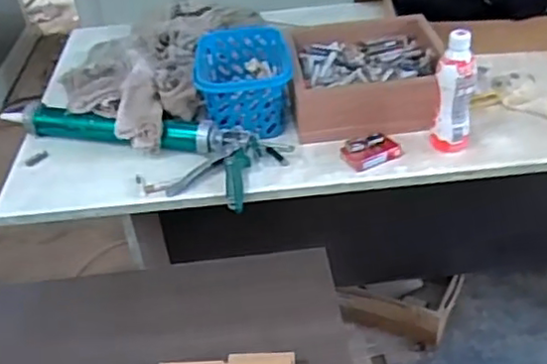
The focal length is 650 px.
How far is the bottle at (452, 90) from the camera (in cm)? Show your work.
Edge pixels: (460, 28), (449, 152)
Real span: about 20.5 cm
Apparent span = sqrt((460 - 449)^2 + (152 - 28)^2) = 124 px
Depth = focal length * real span / apparent span = 650 * 20.5 / 124 = 107.5 cm
